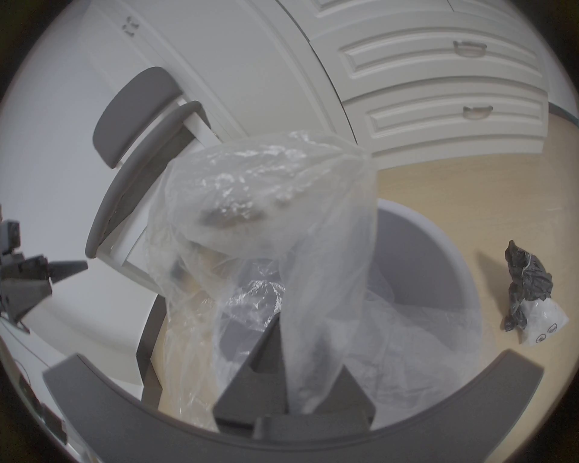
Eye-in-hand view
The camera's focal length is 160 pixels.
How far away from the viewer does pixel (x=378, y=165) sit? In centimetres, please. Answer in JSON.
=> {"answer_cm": 46.8}
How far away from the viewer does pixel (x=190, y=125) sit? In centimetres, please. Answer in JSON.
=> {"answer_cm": 18.8}
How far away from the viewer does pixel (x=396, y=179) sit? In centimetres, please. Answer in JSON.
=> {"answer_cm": 42.2}
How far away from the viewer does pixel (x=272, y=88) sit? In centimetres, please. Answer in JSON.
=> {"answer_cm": 34.8}
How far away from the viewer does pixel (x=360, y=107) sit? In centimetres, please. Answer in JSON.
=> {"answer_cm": 33.2}
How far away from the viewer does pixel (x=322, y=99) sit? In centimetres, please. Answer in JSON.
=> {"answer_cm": 34.5}
